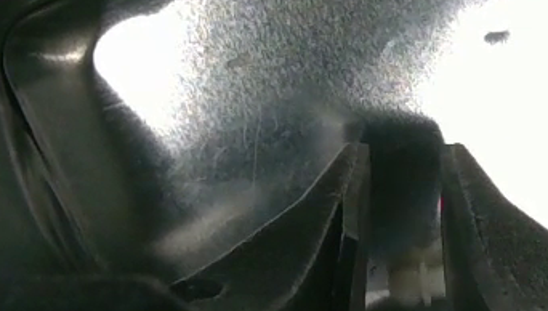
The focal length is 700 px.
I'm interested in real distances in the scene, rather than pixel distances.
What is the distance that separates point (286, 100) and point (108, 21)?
4.1 centimetres

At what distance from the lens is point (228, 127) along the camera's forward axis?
0.517 feet

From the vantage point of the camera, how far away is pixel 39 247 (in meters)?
0.16

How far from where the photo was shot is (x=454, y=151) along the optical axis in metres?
0.13

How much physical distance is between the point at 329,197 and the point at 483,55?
0.06 m

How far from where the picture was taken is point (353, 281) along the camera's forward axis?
0.12m

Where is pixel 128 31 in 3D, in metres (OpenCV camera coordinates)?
(-0.030, -0.027, 0.154)

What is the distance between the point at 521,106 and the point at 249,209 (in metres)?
0.07

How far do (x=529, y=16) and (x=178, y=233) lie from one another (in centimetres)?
9.2

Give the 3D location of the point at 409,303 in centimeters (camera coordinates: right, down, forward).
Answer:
(3.2, 3.4, 16.2)

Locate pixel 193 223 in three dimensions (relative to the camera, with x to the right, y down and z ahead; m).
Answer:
(-0.017, 0.015, 0.164)

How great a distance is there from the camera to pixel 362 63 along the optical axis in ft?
0.49

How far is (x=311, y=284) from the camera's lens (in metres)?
0.08

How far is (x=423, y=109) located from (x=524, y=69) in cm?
2.4

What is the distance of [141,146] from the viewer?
0.16 meters

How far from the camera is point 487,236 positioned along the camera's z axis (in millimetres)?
88

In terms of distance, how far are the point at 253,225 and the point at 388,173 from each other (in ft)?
0.11

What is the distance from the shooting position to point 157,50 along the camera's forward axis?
15.4 cm
